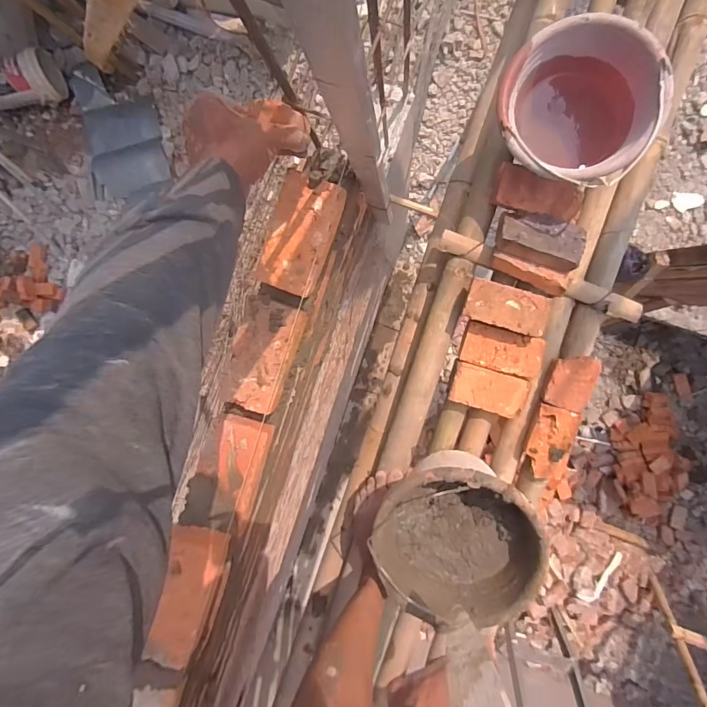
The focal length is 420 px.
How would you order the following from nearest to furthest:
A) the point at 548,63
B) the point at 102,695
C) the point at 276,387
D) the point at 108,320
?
the point at 102,695, the point at 108,320, the point at 276,387, the point at 548,63

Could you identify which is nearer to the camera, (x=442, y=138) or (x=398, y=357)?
(x=398, y=357)

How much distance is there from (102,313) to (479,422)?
72.8 centimetres

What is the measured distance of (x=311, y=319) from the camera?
628 mm

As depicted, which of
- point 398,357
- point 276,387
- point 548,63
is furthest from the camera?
point 398,357

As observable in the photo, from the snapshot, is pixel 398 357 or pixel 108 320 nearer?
pixel 108 320

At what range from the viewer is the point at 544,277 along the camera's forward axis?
694mm

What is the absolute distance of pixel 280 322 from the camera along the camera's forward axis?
568 millimetres

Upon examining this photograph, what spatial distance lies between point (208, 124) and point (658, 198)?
2506mm

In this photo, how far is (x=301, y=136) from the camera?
0.426 m

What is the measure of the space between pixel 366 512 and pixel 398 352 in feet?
1.039

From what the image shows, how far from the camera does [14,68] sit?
6.786 feet

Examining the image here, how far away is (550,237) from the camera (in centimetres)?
66.8

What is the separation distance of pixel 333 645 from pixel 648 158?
2.990 feet

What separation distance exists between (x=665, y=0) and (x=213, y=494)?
41.67 inches

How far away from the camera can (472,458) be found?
0.810 meters

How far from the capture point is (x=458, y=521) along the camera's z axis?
775 millimetres

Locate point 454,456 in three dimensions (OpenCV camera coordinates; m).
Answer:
(0.194, 0.188, 0.804)

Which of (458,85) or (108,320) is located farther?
(458,85)

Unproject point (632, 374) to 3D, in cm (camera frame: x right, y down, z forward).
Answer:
(164.2, 11.8, 232.9)

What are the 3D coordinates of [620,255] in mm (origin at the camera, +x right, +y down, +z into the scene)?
(496, -183, 714)

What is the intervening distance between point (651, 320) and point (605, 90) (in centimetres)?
199.7

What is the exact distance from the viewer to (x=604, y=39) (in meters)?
0.546
